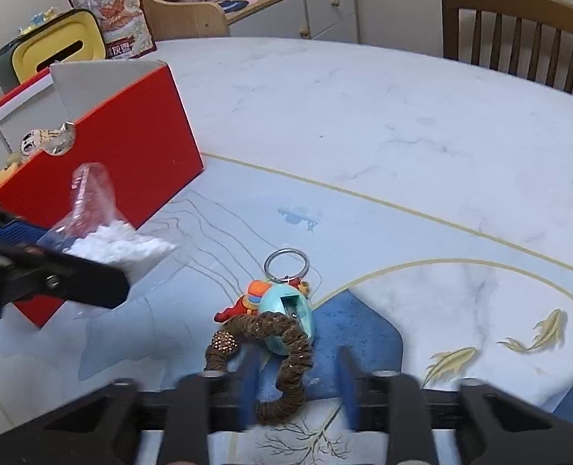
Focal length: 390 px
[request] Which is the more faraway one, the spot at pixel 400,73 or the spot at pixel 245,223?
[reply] spot at pixel 400,73
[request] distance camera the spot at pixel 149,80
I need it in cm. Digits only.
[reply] 26.8
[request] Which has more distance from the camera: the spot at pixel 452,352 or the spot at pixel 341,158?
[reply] spot at pixel 341,158
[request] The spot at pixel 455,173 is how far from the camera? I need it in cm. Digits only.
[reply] 29.7
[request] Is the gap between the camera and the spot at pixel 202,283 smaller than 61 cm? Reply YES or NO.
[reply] YES.
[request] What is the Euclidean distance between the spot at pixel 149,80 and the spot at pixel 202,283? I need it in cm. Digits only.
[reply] 15.5
